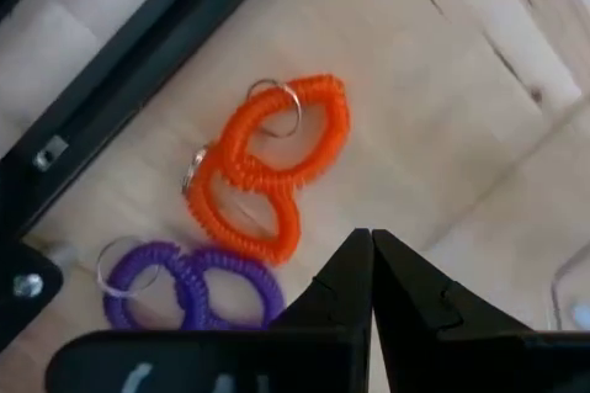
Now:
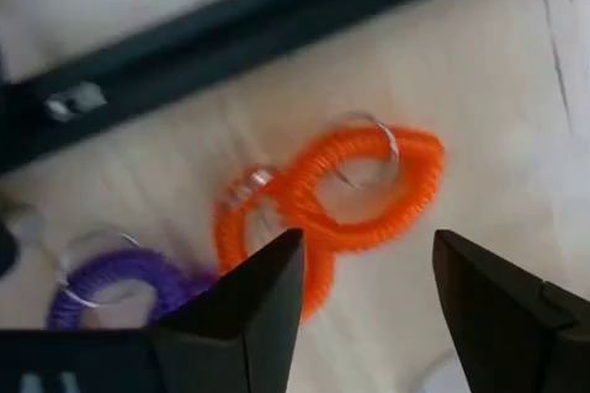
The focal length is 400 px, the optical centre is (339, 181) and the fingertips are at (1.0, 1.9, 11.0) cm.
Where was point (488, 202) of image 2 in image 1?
[402, 106]
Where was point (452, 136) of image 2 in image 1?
[345, 68]
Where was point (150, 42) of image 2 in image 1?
[81, 90]
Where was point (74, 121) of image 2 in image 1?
[53, 167]
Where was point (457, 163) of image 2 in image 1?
[358, 88]
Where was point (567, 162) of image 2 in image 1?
[456, 48]
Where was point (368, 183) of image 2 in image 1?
[293, 129]
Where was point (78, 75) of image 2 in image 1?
[43, 134]
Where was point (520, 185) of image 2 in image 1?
[424, 83]
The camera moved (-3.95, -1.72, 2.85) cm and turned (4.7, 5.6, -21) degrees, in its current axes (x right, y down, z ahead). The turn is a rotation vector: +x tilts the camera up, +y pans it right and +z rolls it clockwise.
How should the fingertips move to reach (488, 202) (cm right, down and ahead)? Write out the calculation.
In image 1: (402, 106)
Lens distortion: small
Without the rotation = (402, 106) rotated by (-4.7, -5.6, 21) degrees = (379, 159)
Parallax in x = 379 − 488 = -109 px
Pixels from centre = 379 − 339 = 40 px
Depth = (focal length × move right − pixels from centre × move ahead) ÷ parallax = (400 × (-3.95) − 40 × 2.85) ÷ (-109) = (-1580 − 114) ÷ (-109) = -1694 ÷ (-109) = 15.5 cm
Right of the camera = (x − centre x) × depth ÷ focal length = (488 − 339) × 15.5 ÷ 400 = 5.8 cm
Down from the camera = (y − centre y) × depth ÷ focal length = (202 − 181) × 15.5 ÷ 400 = 0.8 cm
From the fingertips = (right, down, depth) − fingertips = (5.8, 0.8, 15.5) − (1.0, 1.9, 11.0) = (4.8, -1.1, 4.5) cm
Would the fingertips close on that exact spot? no
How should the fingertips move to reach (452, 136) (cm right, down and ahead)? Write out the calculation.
In image 1: (345, 68)
Lens distortion: small
Without the rotation = (345, 68) rotated by (-4.7, -5.6, 21) degrees = (340, 105)
Parallax in x = 340 − 452 = -112 px
Pixels from centre = 340 − 339 = 1 px
Depth = (focal length × move right − pixels from centre × move ahead) ÷ parallax = (400 × (-3.95) − 1 × 2.85) ÷ (-112) = (-1580 − 2.85) ÷ (-112) = -1582.85 ÷ (-112) = 14.1 cm
Right of the camera = (x − centre x) × depth ÷ focal length = (452 − 339) × 14.1 ÷ 400 = 4.0 cm
Down from the camera = (y − centre y) × depth ÷ focal length = (136 − 181) × 14.1 ÷ 400 = -1.6 cm
From the fingertips = (right, down, depth) − fingertips = (4.0, -1.6, 14.1) − (1.0, 1.9, 11.0) = (3.0, -3.5, 3.1) cm
Would the fingertips close on that exact spot? no
